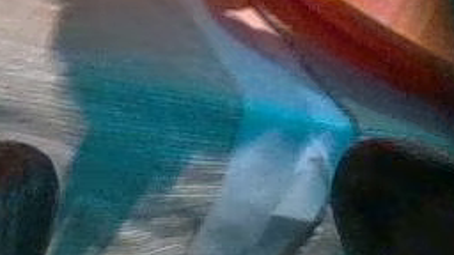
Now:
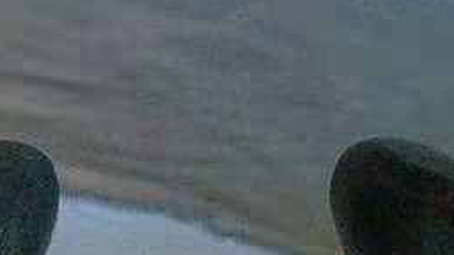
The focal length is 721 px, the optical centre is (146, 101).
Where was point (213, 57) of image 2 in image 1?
out of view
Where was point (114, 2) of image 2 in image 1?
out of view
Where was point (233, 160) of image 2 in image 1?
out of view
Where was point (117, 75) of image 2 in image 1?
out of view
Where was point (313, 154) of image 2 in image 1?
out of view
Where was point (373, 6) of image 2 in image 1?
out of view
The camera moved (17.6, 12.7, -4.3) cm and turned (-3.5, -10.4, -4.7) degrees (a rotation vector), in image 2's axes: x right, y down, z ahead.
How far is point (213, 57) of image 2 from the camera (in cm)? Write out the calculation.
Same point in image 1: out of view, so can't triangulate
Estimated depth ≈ 30.4 cm
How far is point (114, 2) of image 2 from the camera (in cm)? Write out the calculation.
Same point in image 1: out of view, so can't triangulate
Estimated depth ≈ 29.0 cm
